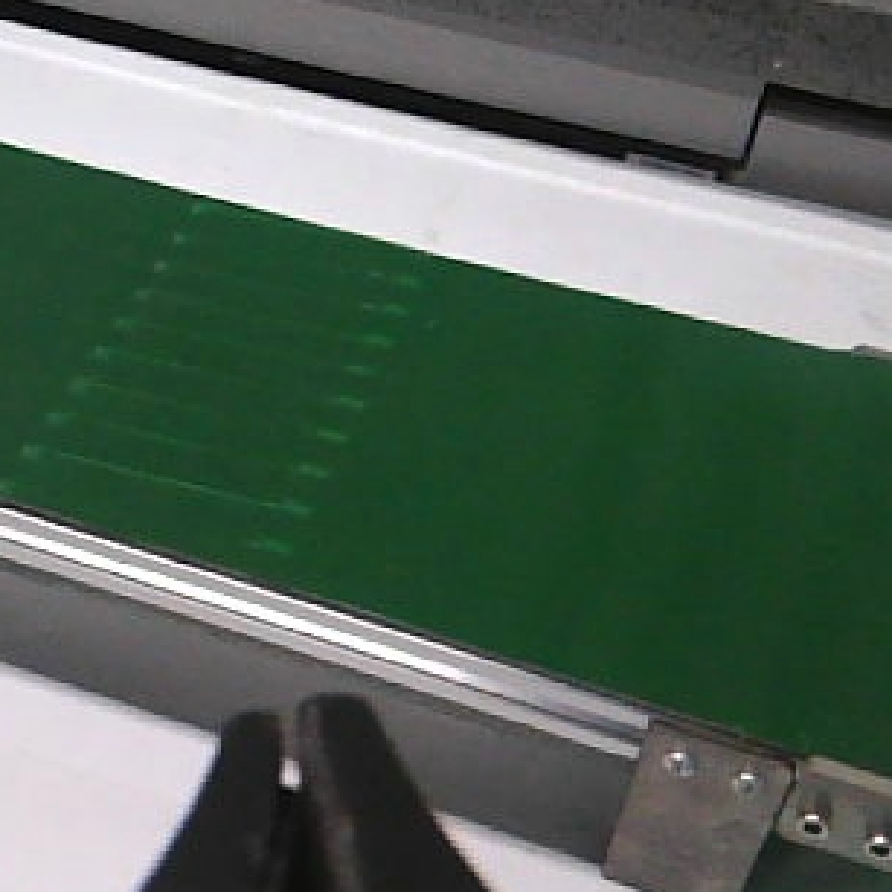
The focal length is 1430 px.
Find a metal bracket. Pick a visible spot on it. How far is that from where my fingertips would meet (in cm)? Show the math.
Where the fingertips would meet: pixel (321, 818), depth ~ 11.7 cm
Metal bracket: pixel (704, 800), depth ~ 34.1 cm
Forward = object depth - fingertip depth = 34.1 - 11.7 = 22.4 cm
Right of the fingertips ~ 9.7 cm
Down from the fingertips ~ 5.7 cm
Total distance = sqrt(forward**2 + right**2 + down**2) = sqrt(22.4**2 + 9.7**2 + 5.7**2) = 25.1 cm
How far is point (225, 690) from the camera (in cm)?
38.7
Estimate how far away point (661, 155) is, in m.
0.611
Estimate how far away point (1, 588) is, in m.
0.395
